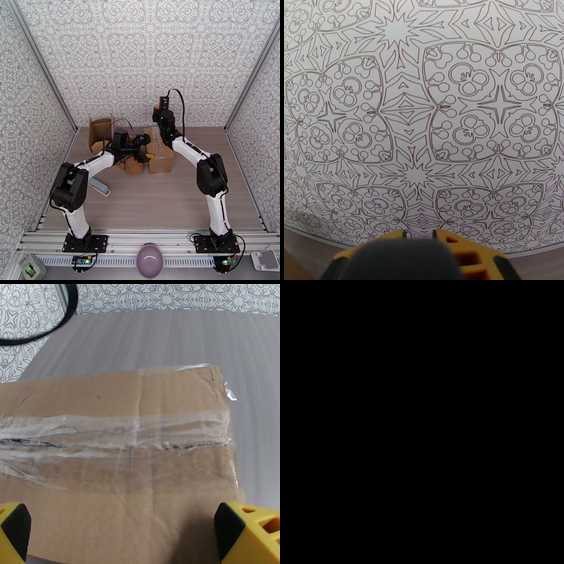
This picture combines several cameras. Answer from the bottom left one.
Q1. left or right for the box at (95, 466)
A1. Left

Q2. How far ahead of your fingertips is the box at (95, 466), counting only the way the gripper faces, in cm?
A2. 4.2 centimeters

